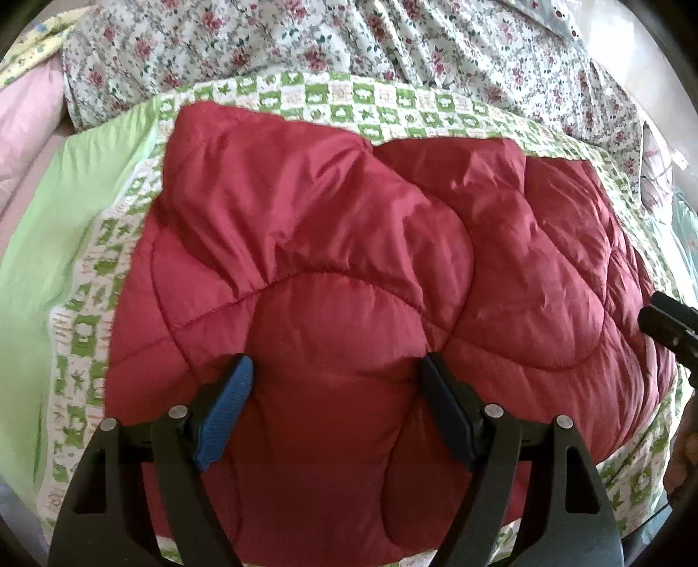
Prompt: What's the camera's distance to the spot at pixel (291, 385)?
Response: 10.4 centimeters.

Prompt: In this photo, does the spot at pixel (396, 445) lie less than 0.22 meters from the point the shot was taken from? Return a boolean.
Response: True

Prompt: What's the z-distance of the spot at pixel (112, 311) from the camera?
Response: 19.4 centimeters.

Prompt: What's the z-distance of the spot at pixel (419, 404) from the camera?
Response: 10.0 centimeters.

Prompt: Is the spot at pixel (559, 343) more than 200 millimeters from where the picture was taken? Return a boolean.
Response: False

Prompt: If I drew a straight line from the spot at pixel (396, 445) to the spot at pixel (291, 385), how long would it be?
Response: 5.0 centimeters.

